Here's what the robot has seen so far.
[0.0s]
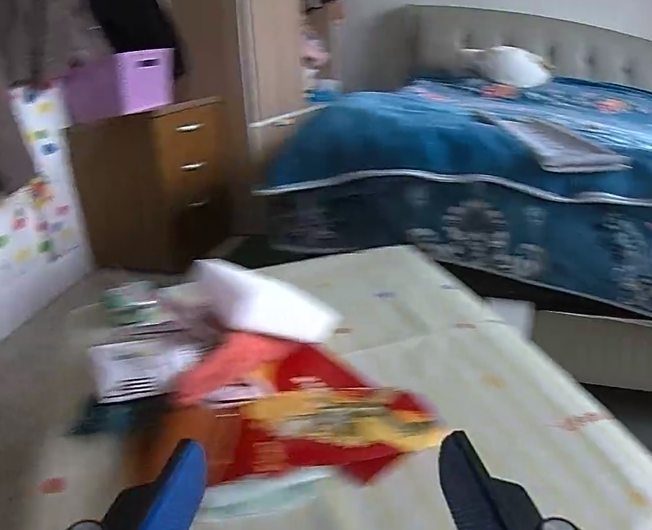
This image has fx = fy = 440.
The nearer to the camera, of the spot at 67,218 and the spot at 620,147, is the spot at 620,147.
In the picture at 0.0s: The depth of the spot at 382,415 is 0.28 meters.
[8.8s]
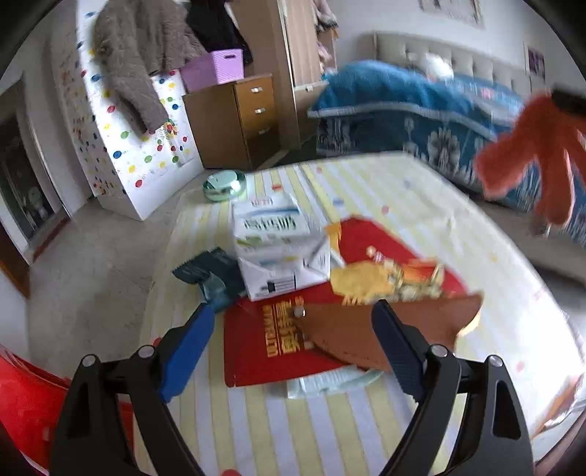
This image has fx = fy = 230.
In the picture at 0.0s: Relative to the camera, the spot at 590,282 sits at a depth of 0.62 meters.
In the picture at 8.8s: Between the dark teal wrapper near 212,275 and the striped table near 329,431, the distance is 0.15 meters.
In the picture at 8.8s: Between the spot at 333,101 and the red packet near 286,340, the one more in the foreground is the red packet near 286,340.
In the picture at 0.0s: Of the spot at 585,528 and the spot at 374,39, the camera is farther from the spot at 374,39.
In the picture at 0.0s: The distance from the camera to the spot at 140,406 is 0.28 meters.
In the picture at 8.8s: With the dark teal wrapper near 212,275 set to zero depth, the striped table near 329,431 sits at -0.07 meters.
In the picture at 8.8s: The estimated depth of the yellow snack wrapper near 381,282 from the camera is 0.16 meters.
